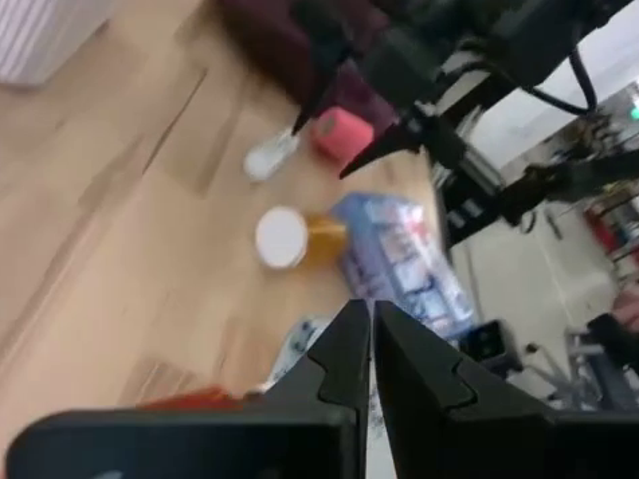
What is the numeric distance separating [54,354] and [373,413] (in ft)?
0.67

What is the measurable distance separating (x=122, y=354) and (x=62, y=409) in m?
0.03

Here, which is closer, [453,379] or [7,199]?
[453,379]

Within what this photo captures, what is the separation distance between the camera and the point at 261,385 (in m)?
0.25

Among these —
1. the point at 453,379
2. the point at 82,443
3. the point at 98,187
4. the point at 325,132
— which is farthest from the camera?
the point at 325,132

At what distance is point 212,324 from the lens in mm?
252

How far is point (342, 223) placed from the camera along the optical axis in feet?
1.22

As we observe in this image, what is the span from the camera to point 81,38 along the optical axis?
0.908 feet

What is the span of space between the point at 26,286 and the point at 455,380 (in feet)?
0.66

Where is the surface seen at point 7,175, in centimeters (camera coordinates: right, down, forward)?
(-15.2, -3.1, 21.5)

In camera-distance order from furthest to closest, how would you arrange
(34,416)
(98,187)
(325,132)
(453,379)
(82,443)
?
(325,132) → (98,187) → (34,416) → (453,379) → (82,443)

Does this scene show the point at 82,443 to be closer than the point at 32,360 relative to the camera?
Yes

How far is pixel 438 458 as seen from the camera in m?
0.06

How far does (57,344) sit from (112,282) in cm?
4.0

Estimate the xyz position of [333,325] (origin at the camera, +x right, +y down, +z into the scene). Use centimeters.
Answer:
(0.3, 1.8, 9.0)

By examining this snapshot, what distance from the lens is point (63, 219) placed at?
8.77 inches

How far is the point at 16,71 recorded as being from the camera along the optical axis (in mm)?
232

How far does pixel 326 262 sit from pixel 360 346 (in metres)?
0.28

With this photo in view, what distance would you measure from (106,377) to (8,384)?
0.04 metres

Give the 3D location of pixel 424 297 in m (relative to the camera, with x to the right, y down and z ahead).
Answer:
(0.095, 0.052, 0.388)

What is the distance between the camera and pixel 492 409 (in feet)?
0.18

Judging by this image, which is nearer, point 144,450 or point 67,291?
point 144,450

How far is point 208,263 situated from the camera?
0.27m
